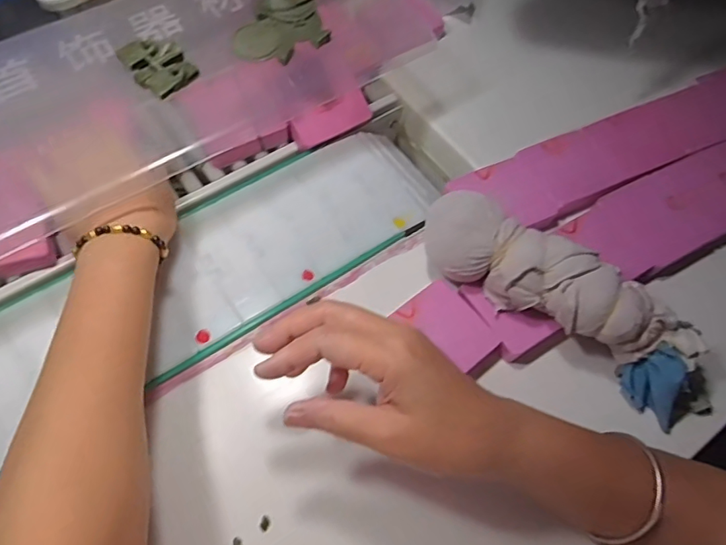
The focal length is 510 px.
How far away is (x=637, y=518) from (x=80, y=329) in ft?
1.12

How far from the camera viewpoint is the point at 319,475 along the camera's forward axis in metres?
0.35

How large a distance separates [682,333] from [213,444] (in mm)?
342

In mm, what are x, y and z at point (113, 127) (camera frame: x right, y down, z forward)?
(-194, -112, 387)

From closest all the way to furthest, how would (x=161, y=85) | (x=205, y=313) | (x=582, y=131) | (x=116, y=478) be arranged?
(x=116, y=478), (x=161, y=85), (x=205, y=313), (x=582, y=131)

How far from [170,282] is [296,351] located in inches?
6.84

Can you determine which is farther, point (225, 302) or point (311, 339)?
point (225, 302)

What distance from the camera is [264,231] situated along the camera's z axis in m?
0.43

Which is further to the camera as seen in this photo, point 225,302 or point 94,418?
point 225,302

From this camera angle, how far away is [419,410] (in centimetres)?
26.1

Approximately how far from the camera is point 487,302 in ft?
1.34

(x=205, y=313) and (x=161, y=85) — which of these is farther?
(x=205, y=313)

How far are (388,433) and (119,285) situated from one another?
187 mm

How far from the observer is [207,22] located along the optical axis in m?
0.41

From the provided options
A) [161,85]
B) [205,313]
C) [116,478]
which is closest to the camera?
[116,478]

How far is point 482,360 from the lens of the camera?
1.334 feet

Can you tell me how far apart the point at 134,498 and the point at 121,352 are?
0.08 m

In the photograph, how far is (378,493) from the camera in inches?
13.96

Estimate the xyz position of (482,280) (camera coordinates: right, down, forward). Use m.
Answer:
(0.094, 0.007, 0.413)

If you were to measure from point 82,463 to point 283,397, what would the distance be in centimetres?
15.9

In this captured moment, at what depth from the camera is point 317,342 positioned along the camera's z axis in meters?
0.28

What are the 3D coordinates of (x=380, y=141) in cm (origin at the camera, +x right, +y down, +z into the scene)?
(1.6, -12.7, 50.3)

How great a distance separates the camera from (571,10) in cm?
64.3
